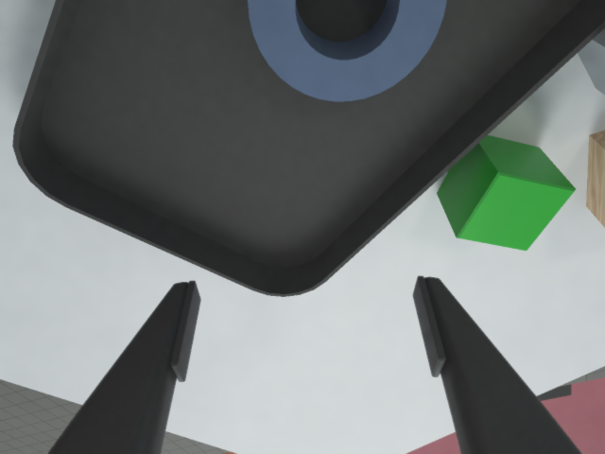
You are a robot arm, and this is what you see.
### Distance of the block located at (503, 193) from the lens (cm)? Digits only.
16.4

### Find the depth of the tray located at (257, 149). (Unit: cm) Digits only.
18.5

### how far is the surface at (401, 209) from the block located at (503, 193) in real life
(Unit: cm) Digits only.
4.0

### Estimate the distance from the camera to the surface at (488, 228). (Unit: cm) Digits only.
17.6

